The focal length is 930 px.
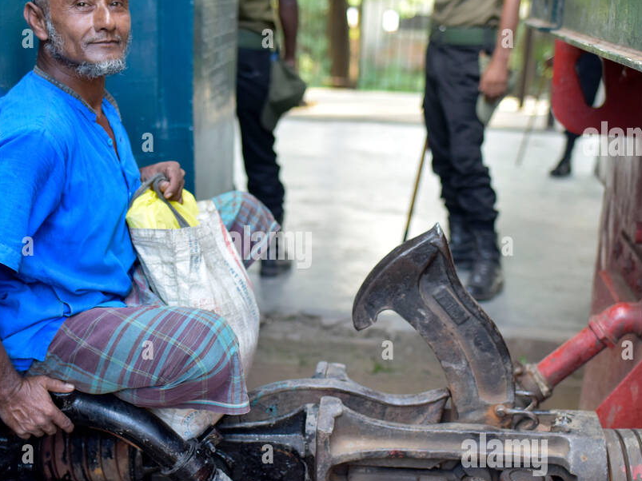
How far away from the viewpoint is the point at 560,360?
8.58 feet

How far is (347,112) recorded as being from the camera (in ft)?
38.0

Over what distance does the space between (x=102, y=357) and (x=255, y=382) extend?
2.09m

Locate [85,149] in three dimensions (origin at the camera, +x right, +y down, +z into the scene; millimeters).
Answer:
(-571, -222, 2254)

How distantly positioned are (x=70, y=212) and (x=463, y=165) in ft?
10.1

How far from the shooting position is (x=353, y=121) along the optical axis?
426 inches

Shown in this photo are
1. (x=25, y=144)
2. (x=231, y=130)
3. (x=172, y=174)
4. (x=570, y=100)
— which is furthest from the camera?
(x=231, y=130)

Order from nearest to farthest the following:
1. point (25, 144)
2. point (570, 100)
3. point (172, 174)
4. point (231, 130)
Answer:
point (25, 144) → point (172, 174) → point (570, 100) → point (231, 130)

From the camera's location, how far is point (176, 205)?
2491mm

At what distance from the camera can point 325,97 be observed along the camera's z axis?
43.6 ft

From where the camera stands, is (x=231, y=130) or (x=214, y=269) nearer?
(x=214, y=269)

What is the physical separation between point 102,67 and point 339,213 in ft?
14.0

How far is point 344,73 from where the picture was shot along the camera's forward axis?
14.8m

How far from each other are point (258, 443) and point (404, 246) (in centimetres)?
62

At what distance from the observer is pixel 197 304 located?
2312 mm

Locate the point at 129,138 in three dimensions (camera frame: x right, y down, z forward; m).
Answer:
(-0.64, -0.34, 3.11)

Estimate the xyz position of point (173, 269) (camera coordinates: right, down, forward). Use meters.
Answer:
(-0.37, 0.07, 2.32)

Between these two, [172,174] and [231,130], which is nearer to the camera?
[172,174]

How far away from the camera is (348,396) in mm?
2493

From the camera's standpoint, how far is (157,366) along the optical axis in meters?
2.09

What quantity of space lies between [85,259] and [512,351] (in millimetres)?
2587

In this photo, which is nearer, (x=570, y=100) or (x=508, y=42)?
(x=570, y=100)

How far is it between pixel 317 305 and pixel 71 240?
105 inches
